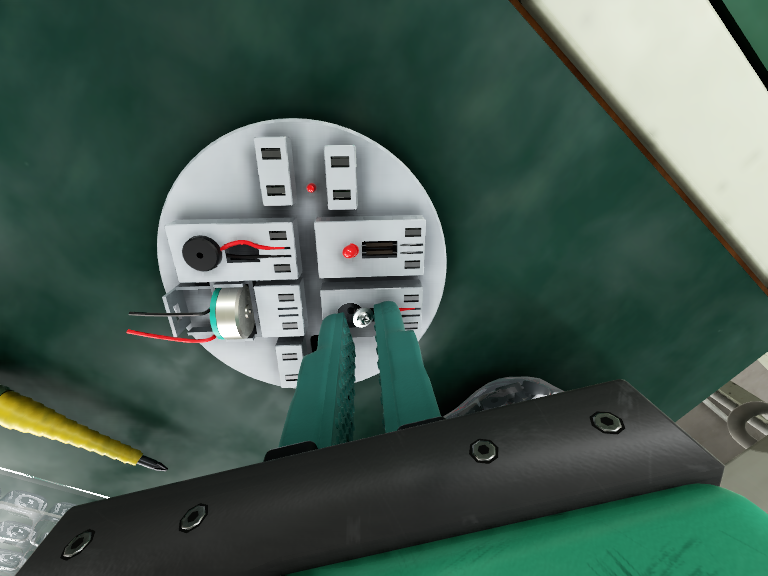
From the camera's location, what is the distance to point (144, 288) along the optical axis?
0.538ft

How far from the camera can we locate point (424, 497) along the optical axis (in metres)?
0.05

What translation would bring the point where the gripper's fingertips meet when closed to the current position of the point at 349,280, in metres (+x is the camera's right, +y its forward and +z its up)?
(-0.007, 0.001, 0.021)

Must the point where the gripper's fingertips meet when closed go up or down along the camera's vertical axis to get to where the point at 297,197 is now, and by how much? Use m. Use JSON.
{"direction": "up", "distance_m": 0.055}

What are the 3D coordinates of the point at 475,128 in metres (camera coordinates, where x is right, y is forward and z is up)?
(0.041, 0.147, 0.071)

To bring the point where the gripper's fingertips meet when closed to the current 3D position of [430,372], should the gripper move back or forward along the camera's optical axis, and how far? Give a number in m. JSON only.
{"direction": "forward", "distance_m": 0.045}

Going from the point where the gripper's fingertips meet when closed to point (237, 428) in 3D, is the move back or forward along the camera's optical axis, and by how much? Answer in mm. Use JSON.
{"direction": "forward", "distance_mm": 51}

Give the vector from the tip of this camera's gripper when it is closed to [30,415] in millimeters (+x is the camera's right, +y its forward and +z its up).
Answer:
(-169, 15, -47)

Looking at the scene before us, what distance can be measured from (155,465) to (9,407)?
0.241 feet

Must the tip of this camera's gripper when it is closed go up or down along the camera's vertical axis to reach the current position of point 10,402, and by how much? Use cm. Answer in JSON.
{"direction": "down", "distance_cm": 3.9}

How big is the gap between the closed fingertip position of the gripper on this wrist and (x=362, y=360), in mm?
27

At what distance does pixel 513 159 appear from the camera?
153 mm

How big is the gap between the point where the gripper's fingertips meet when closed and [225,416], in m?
0.12

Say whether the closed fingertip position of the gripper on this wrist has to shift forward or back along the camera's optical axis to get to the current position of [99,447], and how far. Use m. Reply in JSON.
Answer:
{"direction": "forward", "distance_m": 0.025}

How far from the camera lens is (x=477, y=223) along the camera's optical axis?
163 mm

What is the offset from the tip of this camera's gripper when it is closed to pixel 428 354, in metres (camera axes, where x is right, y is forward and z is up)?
(0.035, 0.040, -0.021)

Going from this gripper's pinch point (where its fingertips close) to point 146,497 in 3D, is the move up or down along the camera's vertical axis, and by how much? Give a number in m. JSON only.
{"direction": "down", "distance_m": 0.022}

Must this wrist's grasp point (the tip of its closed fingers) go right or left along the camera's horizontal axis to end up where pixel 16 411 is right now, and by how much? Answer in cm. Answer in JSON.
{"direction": "left", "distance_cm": 17.4}
